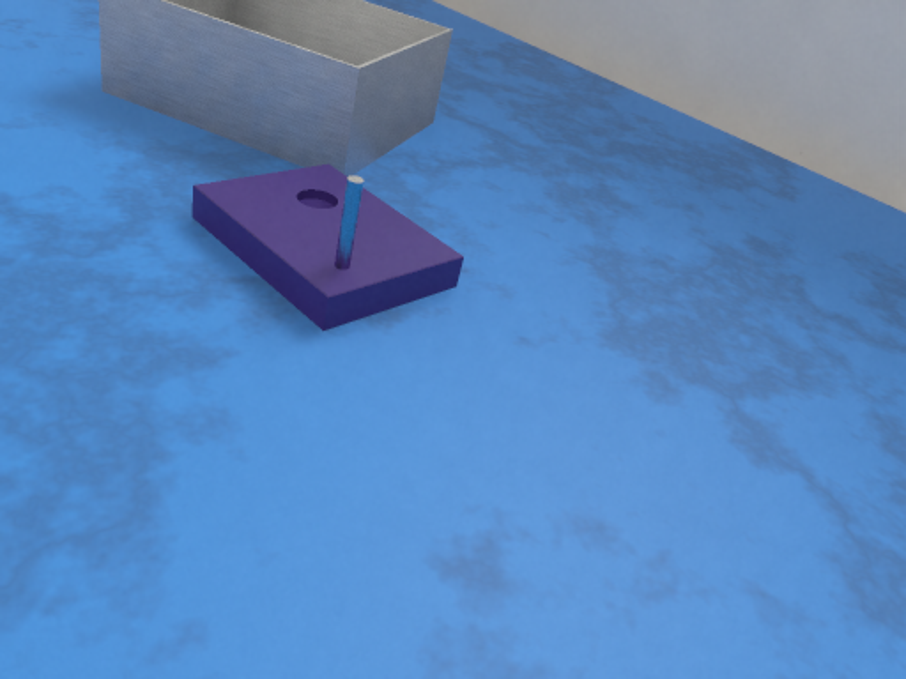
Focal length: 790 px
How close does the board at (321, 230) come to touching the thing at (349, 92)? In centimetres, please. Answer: 2.0
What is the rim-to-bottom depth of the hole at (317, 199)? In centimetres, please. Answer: 0.5
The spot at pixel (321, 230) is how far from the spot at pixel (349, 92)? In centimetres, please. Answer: 10.1
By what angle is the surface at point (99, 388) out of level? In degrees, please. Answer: 0
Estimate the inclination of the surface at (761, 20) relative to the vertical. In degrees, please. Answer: 0
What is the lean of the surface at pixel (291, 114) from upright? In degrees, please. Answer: 0
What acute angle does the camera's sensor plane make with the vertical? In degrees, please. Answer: 34
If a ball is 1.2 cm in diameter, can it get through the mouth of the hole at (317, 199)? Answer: yes
